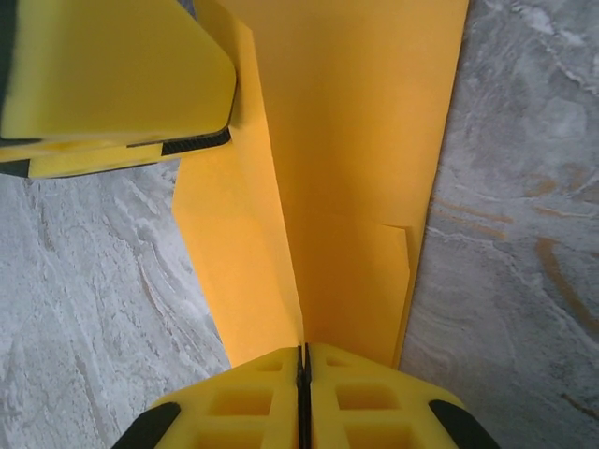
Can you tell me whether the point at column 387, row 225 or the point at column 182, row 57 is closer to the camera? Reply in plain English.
Of the point at column 182, row 57 and the point at column 387, row 225, the one nearer the lens is the point at column 182, row 57.
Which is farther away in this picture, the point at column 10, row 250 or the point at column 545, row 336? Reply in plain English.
Comparing the point at column 10, row 250 with the point at column 545, row 336, the object at greater depth is the point at column 10, row 250.
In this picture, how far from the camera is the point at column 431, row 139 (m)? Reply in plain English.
Looking through the camera, the point at column 431, row 139 is about 0.086 meters away.
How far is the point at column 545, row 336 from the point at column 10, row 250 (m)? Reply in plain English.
Between the point at column 545, row 336 and the point at column 10, row 250, the distance is 0.268 meters.
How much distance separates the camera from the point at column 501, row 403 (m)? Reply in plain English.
The camera is separated from the point at column 501, row 403 by 0.074 meters.
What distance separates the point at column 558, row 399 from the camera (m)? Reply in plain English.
The distance between the lens and the point at column 558, row 399 is 0.069 meters.
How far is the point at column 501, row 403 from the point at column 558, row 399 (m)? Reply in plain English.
The Euclidean distance from the point at column 501, row 403 to the point at column 558, row 399 measures 0.010 meters.
